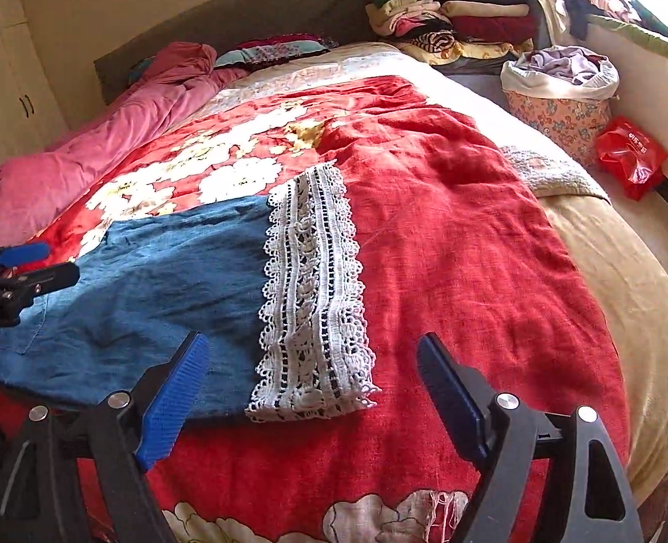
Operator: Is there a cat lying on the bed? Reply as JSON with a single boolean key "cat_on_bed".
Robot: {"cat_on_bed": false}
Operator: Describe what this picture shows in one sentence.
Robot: A blue garment with a white lace edge lies on a red floral cover on a bed, with dark gripper jaws with blue pads in the foreground and folded fabrics and a full laundry basket in the background.
Operator: Between the point at (x=565, y=200) and the pants @ (x=163, y=287), what's the distance?
Robot: Approximately 37.0 cm.
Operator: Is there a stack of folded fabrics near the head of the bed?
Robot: Yes, a stack of folded fabrics sits near the head of the bed.
